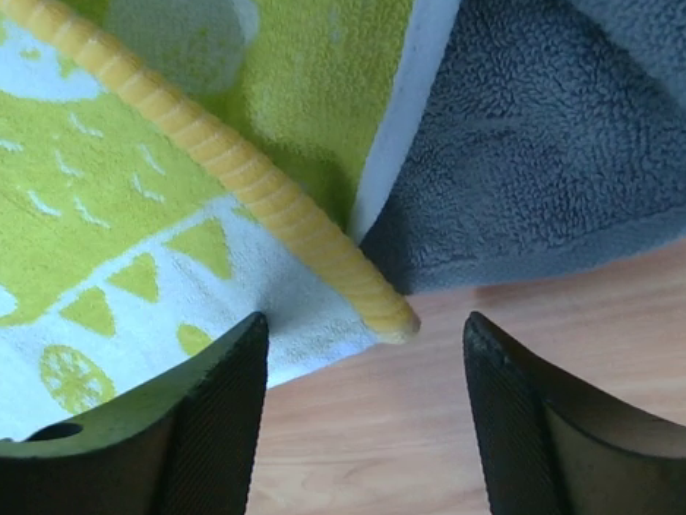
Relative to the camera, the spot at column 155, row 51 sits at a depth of 10.9 centimeters.
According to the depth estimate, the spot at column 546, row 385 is 9.2 centimeters from the camera.
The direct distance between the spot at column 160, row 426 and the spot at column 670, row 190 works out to 9.5 centimeters.
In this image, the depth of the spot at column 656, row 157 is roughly 10.3 centimeters.
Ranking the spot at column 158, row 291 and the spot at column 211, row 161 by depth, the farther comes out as the spot at column 158, row 291.
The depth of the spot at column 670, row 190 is 10.1 centimeters.
